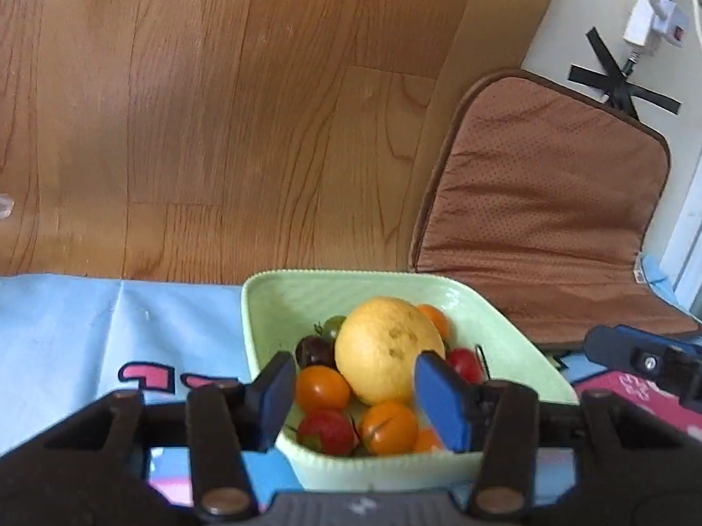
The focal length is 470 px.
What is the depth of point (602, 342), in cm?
18.9
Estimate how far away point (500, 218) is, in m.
0.49
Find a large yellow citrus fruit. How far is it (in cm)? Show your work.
Position in the image: (383, 336)
Opposite edges: (353, 391), (416, 308)
Size in pixels = √((416 - 353)² + (391 - 308)²) = 104 px
Physical size ≈ 6.1 cm
Depth = focal length × physical size / size in pixels = 470 × 6.1 / 104 = 27.6 cm
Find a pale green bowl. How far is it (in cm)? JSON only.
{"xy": [283, 305], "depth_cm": 31.6}
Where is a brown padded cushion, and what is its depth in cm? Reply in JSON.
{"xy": [546, 188], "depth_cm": 48.3}
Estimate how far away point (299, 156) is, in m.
0.41
